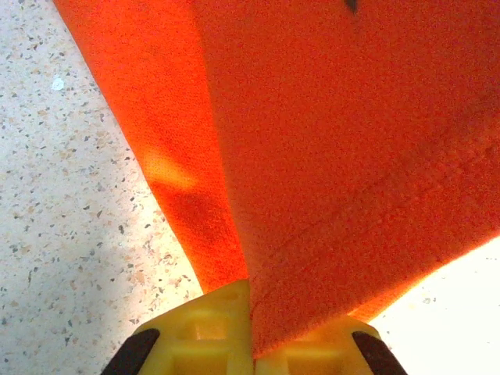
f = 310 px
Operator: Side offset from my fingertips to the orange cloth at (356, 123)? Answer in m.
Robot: 0.027 metres right
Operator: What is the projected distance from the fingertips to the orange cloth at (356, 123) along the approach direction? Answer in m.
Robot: 0.014 metres
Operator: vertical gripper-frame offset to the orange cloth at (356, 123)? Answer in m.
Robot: 0.051 metres up
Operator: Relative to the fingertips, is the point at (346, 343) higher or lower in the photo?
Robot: lower
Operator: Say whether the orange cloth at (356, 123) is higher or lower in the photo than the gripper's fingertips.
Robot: higher
